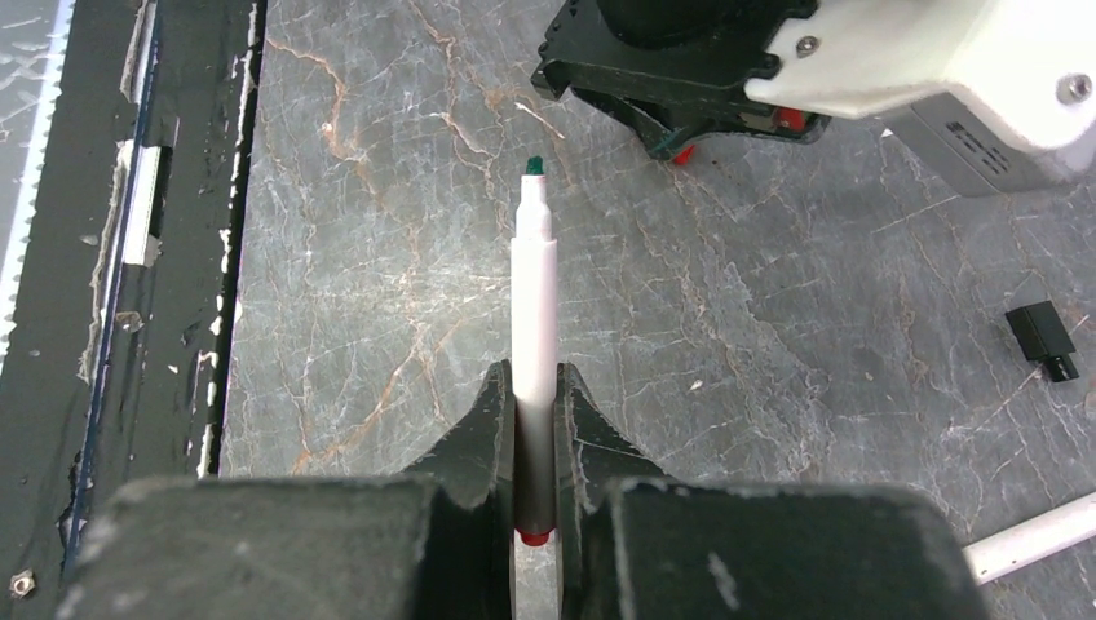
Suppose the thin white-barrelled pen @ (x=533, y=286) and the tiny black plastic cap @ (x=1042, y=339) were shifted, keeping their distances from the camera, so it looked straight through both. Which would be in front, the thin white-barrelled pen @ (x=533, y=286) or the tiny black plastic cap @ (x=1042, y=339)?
The thin white-barrelled pen.

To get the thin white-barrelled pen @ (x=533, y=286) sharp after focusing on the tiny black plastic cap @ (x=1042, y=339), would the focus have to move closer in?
Yes.

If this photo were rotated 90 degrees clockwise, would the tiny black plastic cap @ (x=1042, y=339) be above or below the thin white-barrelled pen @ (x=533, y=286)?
Below.

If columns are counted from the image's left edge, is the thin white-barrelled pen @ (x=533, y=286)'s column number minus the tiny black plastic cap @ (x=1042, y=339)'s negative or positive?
Negative.

